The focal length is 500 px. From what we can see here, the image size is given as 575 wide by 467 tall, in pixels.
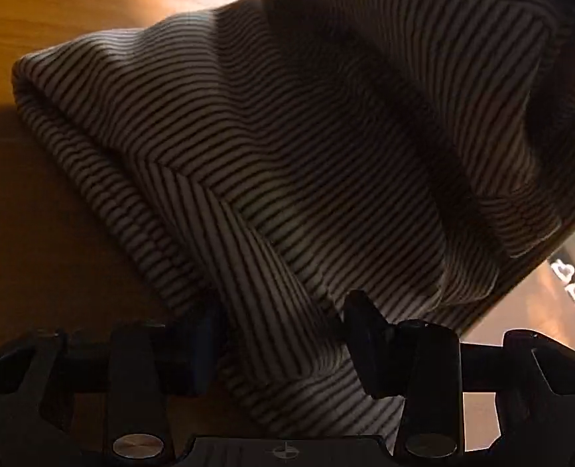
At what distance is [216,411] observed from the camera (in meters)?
0.15

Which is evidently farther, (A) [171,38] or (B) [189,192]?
(A) [171,38]

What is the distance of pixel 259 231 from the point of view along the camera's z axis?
0.488 feet

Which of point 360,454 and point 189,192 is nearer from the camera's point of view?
point 360,454

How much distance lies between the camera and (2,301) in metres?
0.14

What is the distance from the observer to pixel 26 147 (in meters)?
0.17

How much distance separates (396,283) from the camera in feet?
0.50

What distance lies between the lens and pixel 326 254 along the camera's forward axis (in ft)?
0.49

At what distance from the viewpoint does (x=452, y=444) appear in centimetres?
6.5

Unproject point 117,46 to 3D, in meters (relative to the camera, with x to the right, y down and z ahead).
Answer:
(-0.063, -0.067, 0.164)

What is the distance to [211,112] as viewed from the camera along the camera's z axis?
0.510ft

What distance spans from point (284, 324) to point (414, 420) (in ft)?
0.23

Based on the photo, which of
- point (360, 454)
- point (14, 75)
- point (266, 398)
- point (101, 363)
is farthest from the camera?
point (14, 75)

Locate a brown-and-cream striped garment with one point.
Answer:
(349, 76)

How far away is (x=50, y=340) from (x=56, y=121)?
107mm

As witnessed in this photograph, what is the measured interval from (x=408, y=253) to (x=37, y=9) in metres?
0.22

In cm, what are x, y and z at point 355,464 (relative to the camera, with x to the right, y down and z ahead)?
(0.9, 3.2, 6.2)

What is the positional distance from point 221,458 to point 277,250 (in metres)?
0.09
